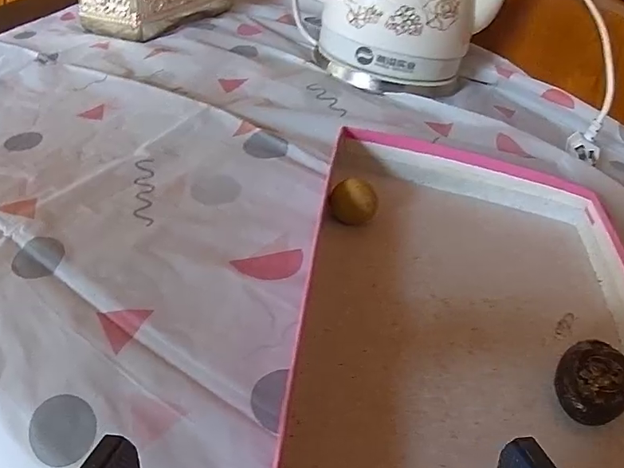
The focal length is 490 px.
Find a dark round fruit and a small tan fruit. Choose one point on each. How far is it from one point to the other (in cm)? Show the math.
Dark round fruit: pixel (594, 382), depth ≈ 19.2 cm
Small tan fruit: pixel (354, 202), depth ≈ 25.7 cm
Gap in the image plane ≈ 13.7 cm
Depth gap = 25.7 − 19.2 = 6.5 cm
Total distance = √(gap in the image plane² + depth gap²) = √(13.7² + 6.5²) = 15.2 cm
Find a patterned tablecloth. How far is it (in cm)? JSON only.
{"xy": [43, 226], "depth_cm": 23.9}
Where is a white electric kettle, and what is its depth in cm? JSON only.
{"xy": [398, 3], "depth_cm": 35.9}
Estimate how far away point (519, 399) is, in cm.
20.7
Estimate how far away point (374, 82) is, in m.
0.42
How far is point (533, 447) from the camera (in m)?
0.10
